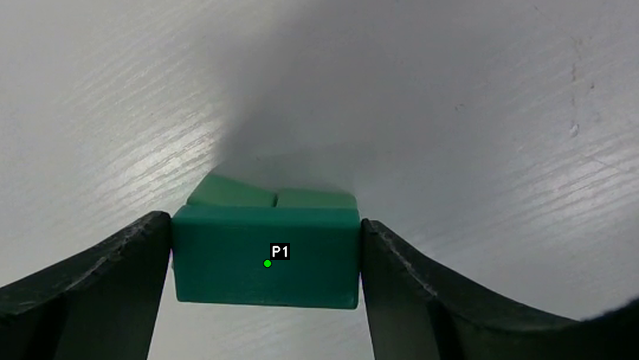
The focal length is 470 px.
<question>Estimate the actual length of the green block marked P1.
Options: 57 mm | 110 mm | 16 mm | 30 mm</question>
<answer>57 mm</answer>
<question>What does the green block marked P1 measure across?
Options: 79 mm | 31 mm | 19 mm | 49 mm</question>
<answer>31 mm</answer>
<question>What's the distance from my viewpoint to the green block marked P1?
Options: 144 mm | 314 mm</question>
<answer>144 mm</answer>
